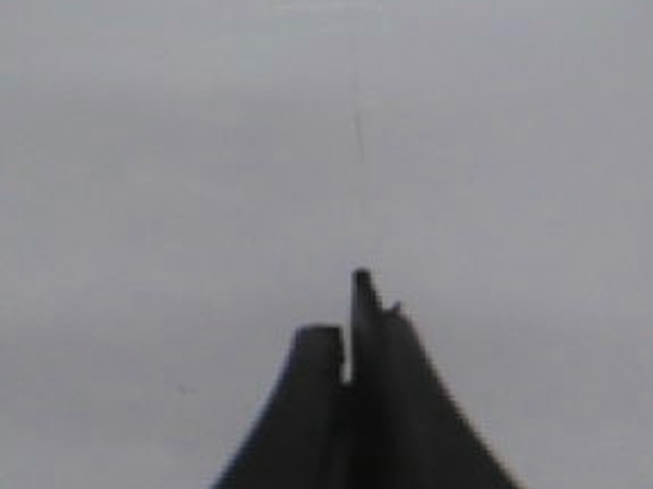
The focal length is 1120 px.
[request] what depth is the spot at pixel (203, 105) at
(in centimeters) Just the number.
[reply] 31.5
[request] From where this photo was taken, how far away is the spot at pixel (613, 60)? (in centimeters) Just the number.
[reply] 31.0
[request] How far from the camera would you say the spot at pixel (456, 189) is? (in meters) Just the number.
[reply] 0.319
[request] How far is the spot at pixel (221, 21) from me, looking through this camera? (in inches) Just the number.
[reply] 12.2
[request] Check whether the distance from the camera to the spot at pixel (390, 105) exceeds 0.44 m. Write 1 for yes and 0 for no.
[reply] 0
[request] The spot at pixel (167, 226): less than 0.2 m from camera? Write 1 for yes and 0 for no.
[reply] 0
